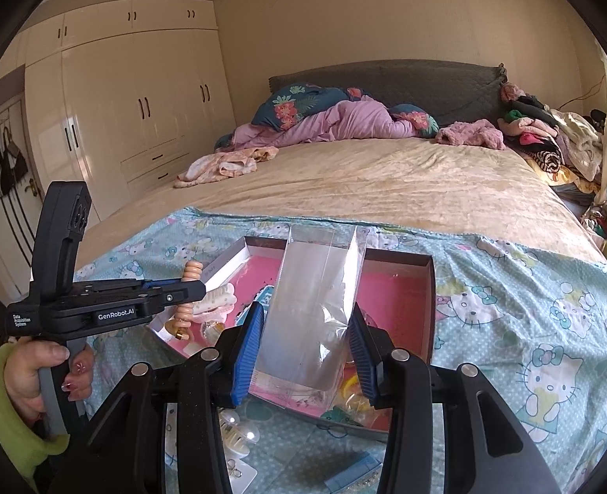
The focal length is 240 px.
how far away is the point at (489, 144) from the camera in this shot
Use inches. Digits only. 36.4
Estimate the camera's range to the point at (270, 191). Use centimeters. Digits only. 70.9
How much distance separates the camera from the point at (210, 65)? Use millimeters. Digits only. 2108
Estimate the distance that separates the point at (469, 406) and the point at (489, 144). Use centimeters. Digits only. 143.1
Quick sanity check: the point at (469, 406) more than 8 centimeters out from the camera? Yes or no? no
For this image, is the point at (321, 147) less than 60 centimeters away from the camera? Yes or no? no
